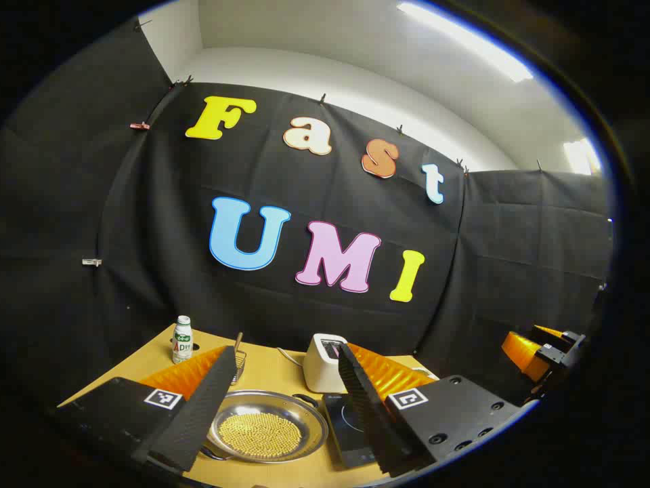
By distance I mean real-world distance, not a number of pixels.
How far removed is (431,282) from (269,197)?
0.998 metres

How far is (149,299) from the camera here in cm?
71.2

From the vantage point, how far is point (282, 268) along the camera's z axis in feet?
3.048

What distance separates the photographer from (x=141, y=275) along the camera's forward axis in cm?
70.4

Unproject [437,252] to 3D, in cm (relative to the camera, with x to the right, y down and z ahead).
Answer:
(64.6, 5.0, 113.0)

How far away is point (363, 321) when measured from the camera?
1.037 metres

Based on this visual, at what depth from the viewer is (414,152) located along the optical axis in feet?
3.547

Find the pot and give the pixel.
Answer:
[267, 427]

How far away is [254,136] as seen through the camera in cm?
87.3

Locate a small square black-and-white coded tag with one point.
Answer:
[164,398]

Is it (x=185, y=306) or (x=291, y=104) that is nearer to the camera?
(x=185, y=306)

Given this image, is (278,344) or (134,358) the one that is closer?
(134,358)

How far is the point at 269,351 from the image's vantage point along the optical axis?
78.3cm

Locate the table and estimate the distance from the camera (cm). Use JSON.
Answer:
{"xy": [274, 369], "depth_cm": 65.5}

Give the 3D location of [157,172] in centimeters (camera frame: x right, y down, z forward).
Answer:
(-73.0, -37.7, 71.8)

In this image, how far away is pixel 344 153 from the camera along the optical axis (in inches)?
38.62

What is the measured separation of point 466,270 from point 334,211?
906mm

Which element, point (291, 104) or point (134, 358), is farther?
point (291, 104)

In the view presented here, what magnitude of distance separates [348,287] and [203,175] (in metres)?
0.884

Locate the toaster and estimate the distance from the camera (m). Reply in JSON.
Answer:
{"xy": [323, 363], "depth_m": 0.545}

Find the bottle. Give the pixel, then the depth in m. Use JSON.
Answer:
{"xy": [182, 339], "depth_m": 0.473}

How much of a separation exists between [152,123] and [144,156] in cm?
23.3
